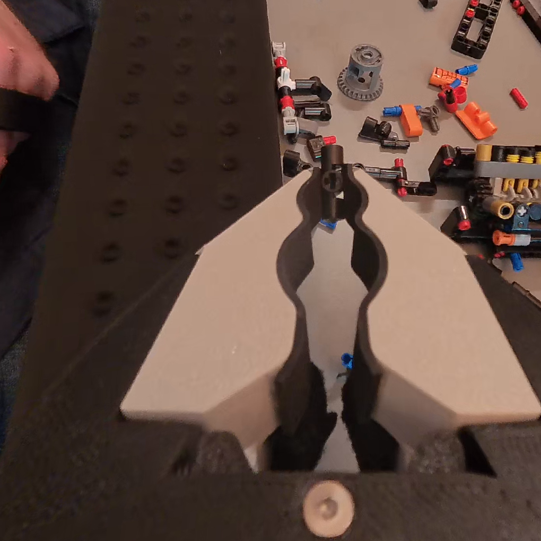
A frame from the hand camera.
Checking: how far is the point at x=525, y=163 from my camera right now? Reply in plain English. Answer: Estimated at 19.2 centimetres.
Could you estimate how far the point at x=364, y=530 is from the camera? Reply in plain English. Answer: Approximately 5.1 centimetres.
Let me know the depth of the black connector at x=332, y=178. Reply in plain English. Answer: It's 13.1 centimetres away.
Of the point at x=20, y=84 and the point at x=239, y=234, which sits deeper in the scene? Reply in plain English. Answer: The point at x=20, y=84 is farther.
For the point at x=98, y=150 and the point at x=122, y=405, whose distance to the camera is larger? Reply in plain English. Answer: the point at x=98, y=150
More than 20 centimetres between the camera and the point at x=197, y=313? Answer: no
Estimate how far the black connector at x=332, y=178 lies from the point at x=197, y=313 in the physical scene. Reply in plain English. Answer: 6.8 centimetres
